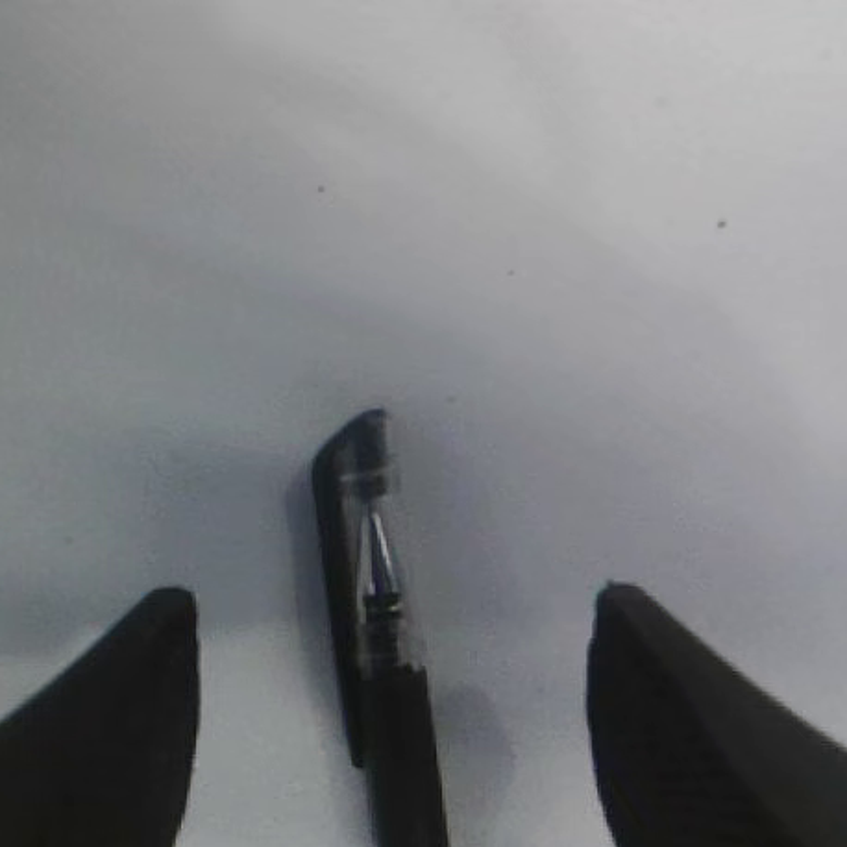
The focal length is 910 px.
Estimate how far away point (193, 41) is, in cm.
14.0
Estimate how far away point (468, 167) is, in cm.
14.1
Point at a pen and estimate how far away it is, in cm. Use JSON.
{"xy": [354, 479], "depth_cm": 13.2}
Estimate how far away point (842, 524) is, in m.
0.141
